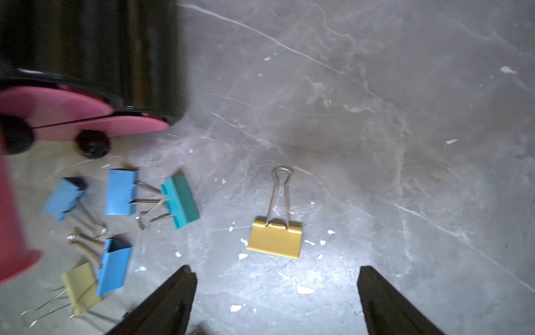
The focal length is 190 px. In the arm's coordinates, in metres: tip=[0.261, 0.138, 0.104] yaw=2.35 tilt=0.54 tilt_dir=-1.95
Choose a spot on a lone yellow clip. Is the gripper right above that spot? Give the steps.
Lone yellow clip: at (274, 239)
Spot straight below the gripper: (296, 225)
Offset right in the picture ~ -0.020 m
Offset up in the picture ~ -0.012 m
Picture right, in the arm's axes = (cos(yaw), sin(yaw)) = (cos(2.35), sin(2.35)) = (-0.703, 0.711)
Picture up, in the arm's axes = (-sin(yaw), cos(yaw)) = (-0.711, -0.703)
Move = offset right * picture right + offset up * picture up = -0.020 * (-0.703, 0.711) + (-0.012) * (-0.711, -0.703) = (0.023, -0.006) m
Goal = tip + move = (0.261, 0.138) + (0.023, -0.006) = (0.284, 0.132) m
Length of the move = sqrt(0.023**2 + (-0.006)**2) = 0.024 m
Lined up (within 0.02 m)? 0.024 >= 0.02, so no
